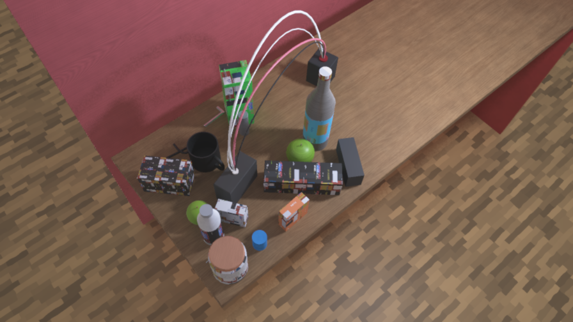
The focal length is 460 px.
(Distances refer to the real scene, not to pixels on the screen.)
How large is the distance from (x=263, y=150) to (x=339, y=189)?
25.4 cm

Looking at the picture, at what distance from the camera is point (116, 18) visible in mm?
1202

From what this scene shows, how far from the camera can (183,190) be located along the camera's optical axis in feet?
4.002

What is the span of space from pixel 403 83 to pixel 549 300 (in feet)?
3.986

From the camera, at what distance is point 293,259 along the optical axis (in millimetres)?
2000

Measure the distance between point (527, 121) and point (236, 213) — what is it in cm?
191.9

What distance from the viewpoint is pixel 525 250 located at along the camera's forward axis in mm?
2054

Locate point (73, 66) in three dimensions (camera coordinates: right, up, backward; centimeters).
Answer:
(-56.5, 25.2, -121.6)

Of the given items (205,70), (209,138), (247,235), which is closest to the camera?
(247,235)

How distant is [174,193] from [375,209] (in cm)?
115.2

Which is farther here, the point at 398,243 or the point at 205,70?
the point at 398,243

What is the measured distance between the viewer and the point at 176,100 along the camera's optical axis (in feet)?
5.261

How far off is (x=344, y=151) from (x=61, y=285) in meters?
1.385

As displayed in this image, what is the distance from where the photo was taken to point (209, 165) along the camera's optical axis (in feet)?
4.133

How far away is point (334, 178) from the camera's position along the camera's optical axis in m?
1.214

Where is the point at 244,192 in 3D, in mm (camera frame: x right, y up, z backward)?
(-114, -86, -1253)

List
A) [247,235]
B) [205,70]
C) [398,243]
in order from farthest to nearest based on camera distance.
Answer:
[398,243], [205,70], [247,235]

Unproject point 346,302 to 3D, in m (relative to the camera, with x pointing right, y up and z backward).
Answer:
(0.249, -0.590, -1.913)

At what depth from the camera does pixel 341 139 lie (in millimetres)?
1288

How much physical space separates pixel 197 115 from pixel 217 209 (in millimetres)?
361

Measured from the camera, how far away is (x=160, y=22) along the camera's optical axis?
1311 millimetres

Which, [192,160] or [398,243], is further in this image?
[398,243]

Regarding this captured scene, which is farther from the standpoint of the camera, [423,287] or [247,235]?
[423,287]
